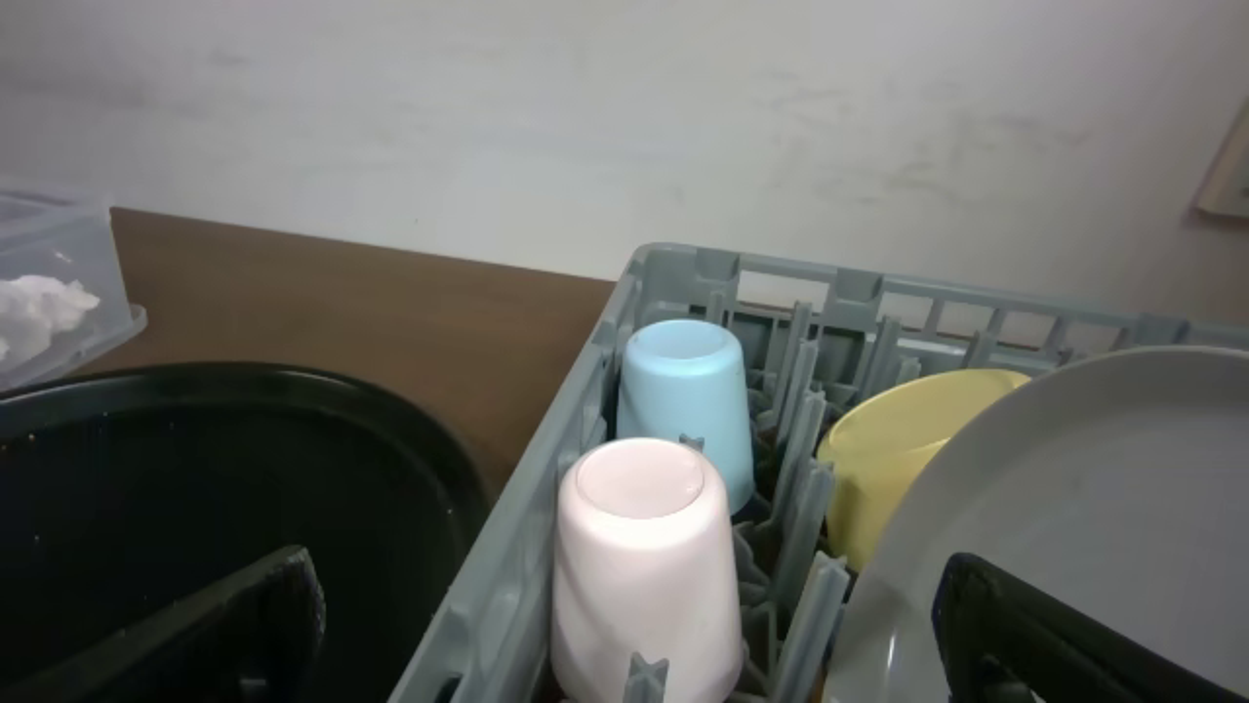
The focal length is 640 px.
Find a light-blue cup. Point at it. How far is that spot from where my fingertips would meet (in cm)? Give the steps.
Where the fingertips would meet: pixel (617, 583), depth ≈ 9.5 cm
Light-blue cup: pixel (684, 372), depth ≈ 28.6 cm
Ahead = object depth - fingertip depth = 28.6 - 9.5 = 19.1 cm
Right of the fingertips ≈ 2.9 cm
Down from the fingertips ≈ -2.5 cm
Straight-line distance = √(ahead² + right² + down²) = √(19.1² + 2.9² + (-2.5)²) = 19.5 cm
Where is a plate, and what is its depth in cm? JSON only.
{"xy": [1086, 487], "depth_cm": 19.3}
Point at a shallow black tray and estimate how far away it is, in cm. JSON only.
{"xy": [188, 465], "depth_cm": 35.3}
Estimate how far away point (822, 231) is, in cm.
57.7
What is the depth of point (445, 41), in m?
0.57
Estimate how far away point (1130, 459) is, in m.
0.18
